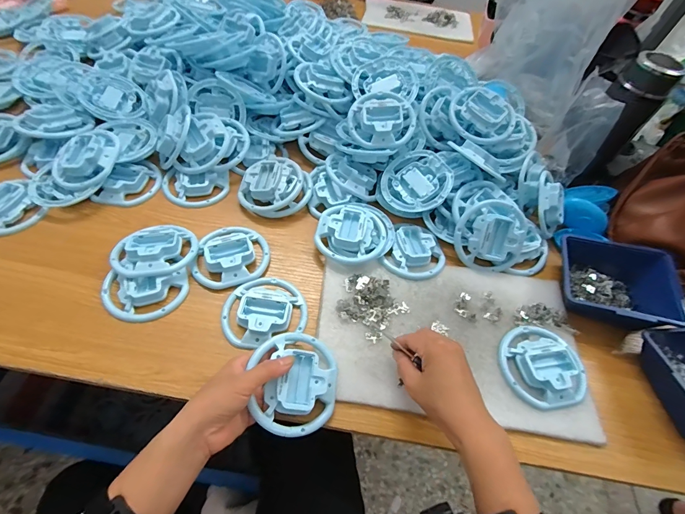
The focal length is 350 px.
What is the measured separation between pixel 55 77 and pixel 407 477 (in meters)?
1.161

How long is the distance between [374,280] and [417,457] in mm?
746

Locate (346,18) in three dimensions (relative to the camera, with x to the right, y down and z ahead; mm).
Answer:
(10, -615, 912)

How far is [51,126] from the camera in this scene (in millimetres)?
532

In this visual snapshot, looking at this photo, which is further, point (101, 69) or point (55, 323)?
point (101, 69)

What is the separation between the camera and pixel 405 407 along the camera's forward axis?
1.309 ft

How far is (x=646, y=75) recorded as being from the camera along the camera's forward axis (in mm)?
491

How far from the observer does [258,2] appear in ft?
2.299

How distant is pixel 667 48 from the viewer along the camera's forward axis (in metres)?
1.404

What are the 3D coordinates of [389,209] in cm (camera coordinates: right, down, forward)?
(7.4, -7.5, 55.3)

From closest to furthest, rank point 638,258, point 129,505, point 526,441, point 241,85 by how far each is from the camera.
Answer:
point 129,505 → point 526,441 → point 638,258 → point 241,85

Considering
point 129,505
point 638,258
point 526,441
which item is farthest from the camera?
point 638,258

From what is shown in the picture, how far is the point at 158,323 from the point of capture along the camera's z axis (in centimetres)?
42.6

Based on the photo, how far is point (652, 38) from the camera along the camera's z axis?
679mm

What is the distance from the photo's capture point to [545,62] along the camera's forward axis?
610 mm

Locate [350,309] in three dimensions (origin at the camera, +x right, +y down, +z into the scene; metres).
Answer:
(0.010, 0.066, 0.447)

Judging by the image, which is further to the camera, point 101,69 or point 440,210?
point 101,69

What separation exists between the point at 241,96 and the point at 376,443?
0.947 meters

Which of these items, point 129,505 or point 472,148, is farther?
point 472,148

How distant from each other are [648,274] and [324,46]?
639mm

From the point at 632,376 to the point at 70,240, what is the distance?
756 millimetres

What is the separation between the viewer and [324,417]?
1.237ft

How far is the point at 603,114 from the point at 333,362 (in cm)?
51.5
